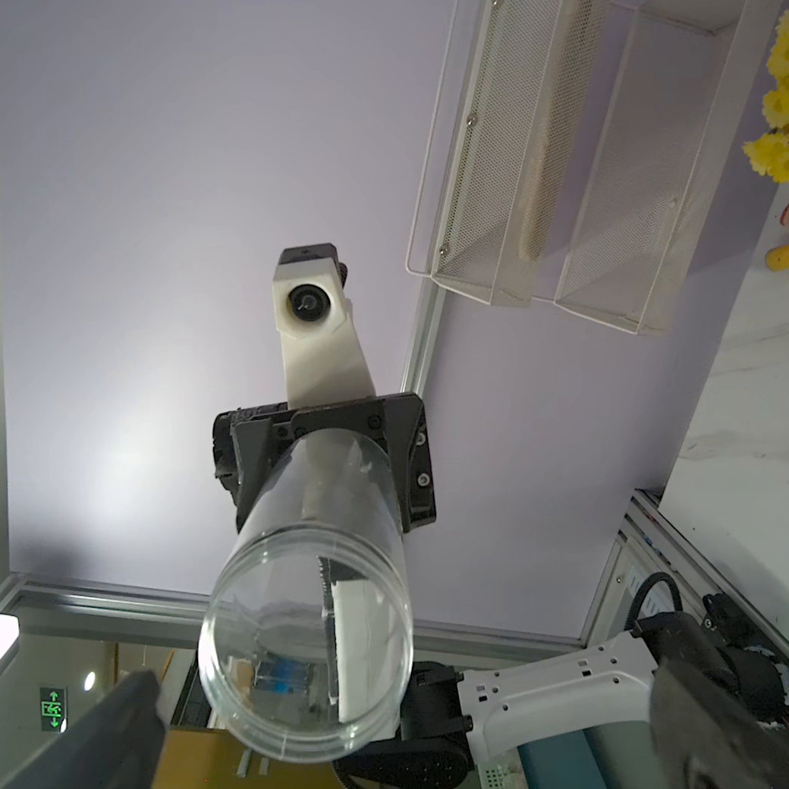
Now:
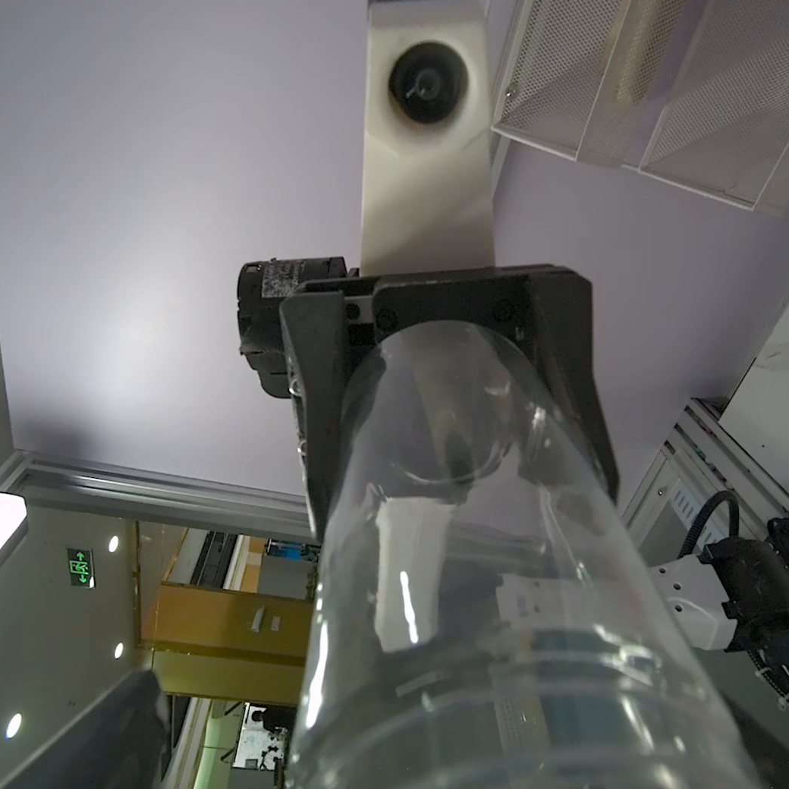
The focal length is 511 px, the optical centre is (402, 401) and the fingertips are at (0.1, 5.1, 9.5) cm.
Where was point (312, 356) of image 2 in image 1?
[247, 456]
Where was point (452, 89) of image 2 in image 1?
[322, 303]
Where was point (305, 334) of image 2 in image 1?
[244, 443]
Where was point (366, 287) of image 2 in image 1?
[289, 415]
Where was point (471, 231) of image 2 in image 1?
[352, 376]
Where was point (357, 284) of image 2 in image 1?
[284, 415]
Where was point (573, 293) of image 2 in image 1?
[407, 408]
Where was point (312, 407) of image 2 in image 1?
[244, 491]
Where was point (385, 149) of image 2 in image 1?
[289, 336]
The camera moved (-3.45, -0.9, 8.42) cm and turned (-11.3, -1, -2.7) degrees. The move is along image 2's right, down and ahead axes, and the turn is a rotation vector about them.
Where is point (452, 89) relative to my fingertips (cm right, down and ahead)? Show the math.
Same point in image 1: (322, 303)
Lens distortion: small, but non-square pixels can throw off triangulation
Estimated depth ≈ 14.4 cm
Right of the camera ≈ 1.4 cm
Down from the camera ≈ -8.2 cm
Offset = (right, down, depth) - fingertips = (1.4, -8.2, 14.4) - (0.1, 5.1, 9.5) = (1.3, -13.3, 4.9) cm
Between the fingers? no
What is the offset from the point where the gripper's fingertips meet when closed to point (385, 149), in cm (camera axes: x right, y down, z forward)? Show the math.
Same point in image 1: (289, 336)
Lens distortion: small, but non-square pixels can throw off triangulation
Estimated depth ≈ 15.4 cm
Right of the camera ≈ -0.5 cm
Down from the camera ≈ -7.1 cm
Offset = (right, down, depth) - fingertips = (-0.5, -7.1, 15.4) - (0.1, 5.1, 9.5) = (-0.6, -12.2, 5.9) cm
Between the fingers? no
